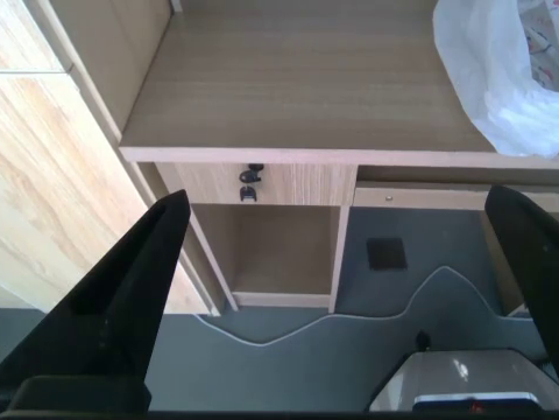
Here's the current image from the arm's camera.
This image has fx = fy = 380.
Along the camera's viewing axis, the spot at (x=543, y=125) is 42.8 centimetres out.
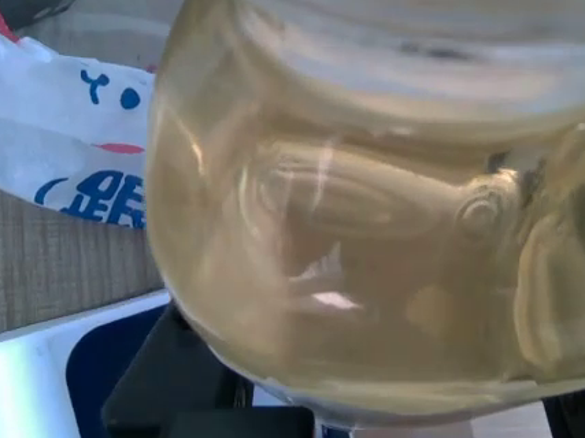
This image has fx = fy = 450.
Along the camera's viewing axis, the spot at (x=74, y=69) is 9.9 centimetres out.
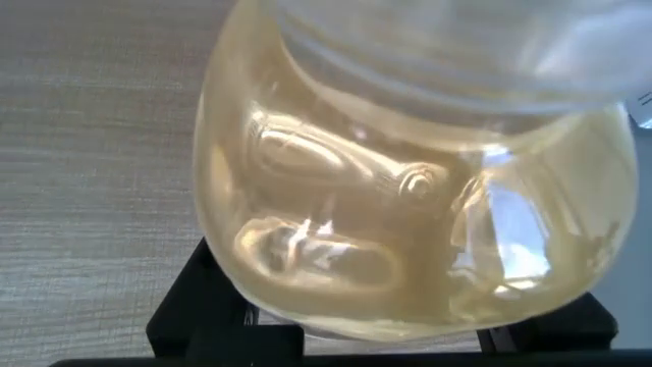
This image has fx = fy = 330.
Along the camera's viewing axis, the spot at (x=211, y=15) is 26.2 centimetres out.
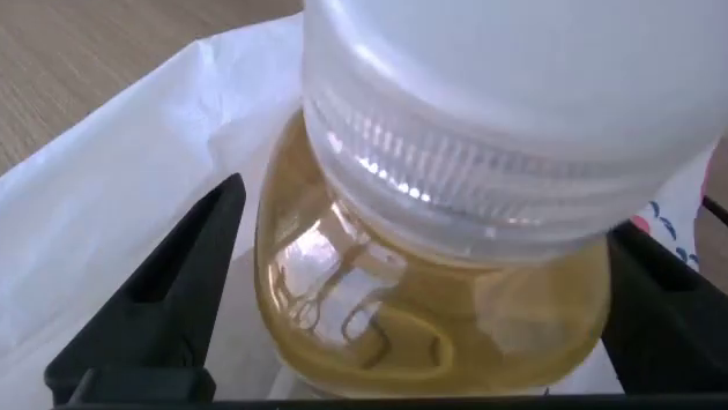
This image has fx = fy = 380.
Along the camera's viewing axis, the spot at (x=1, y=246) is 20.0 centimetres out.
